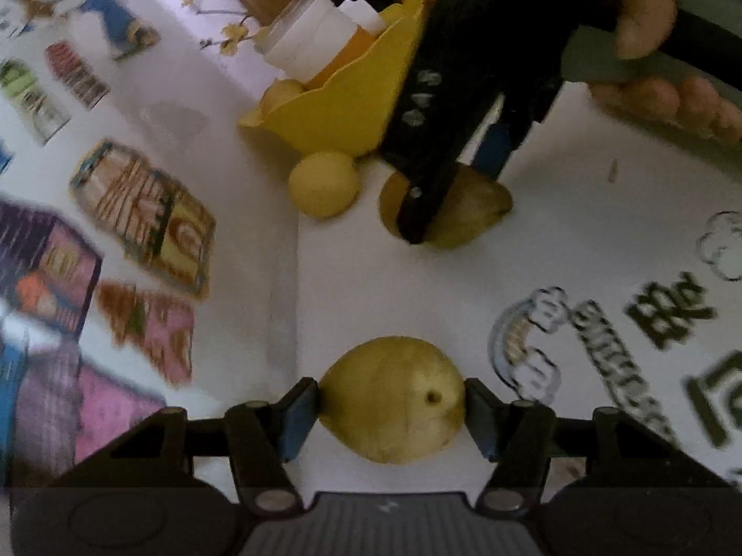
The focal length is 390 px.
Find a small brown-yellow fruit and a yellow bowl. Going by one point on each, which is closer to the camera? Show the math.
Small brown-yellow fruit: at (392, 397), depth ≈ 11.7 cm
Yellow bowl: at (343, 116), depth ≈ 29.9 cm
Compare the depths: 11.7 < 29.9
Answer: small brown-yellow fruit
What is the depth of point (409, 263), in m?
0.243
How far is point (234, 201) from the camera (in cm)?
27.5
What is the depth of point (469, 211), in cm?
19.1
